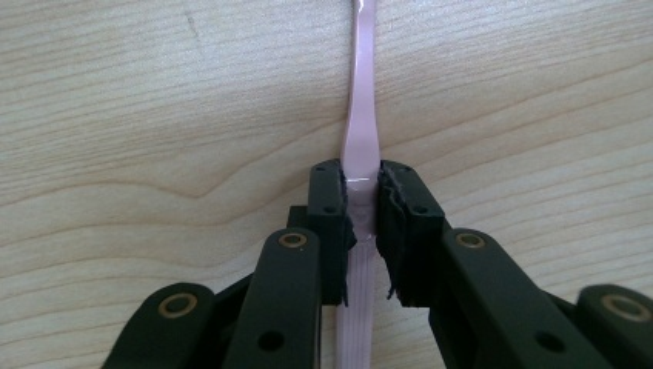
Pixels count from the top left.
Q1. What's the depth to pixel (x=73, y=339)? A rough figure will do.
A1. 0.12 m.

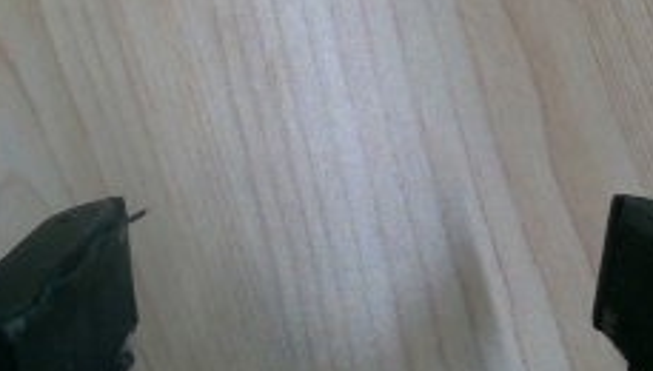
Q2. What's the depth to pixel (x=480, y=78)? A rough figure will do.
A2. 0.14 m.

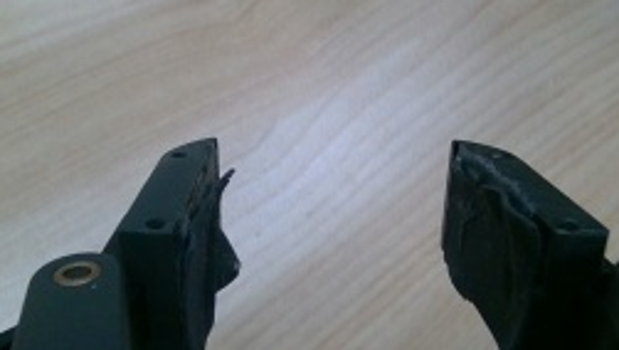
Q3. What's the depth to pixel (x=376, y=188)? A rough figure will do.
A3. 0.20 m.

